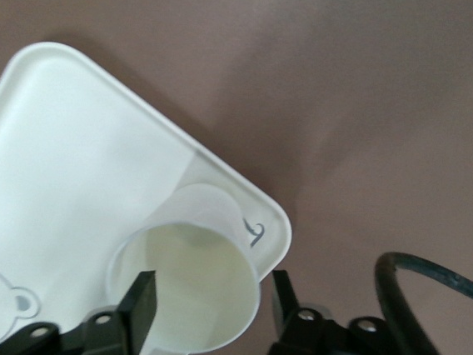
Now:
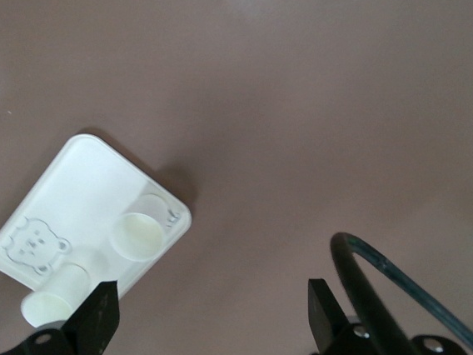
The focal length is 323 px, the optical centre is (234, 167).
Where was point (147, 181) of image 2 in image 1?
[196, 152]
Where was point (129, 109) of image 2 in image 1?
out of view
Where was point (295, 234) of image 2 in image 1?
out of view
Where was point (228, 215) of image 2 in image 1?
[371, 224]
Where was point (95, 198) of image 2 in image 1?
[82, 201]
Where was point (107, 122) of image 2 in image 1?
[102, 16]
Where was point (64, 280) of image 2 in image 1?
out of view
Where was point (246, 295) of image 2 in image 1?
out of view
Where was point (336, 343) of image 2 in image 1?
on the gripper
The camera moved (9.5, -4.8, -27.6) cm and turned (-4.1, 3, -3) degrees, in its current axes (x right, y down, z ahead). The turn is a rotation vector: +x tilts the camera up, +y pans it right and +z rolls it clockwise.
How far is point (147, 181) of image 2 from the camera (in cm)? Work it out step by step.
Match in image 1: (196, 152)
Lens distortion: small
With the camera's turn undone = (196, 152) rotated by (4.1, -3, 3) degrees = (180, 126)
Shift in y = 126 - 181 = -55 px
Pixels from centre = 126 - 167 = -41 px
Depth = (focal length * move down - pixels from centre * move ahead) / shift = (323 * (-4.8) - (-41) * (-27.6)) / (-55) = (-1550.4 - 1131.6) / (-55) = -2682 / (-55) = 48.8 cm
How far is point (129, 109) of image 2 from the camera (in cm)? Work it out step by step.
Match in image 1: out of view, so can't triangulate
Depth ~ 45.8 cm
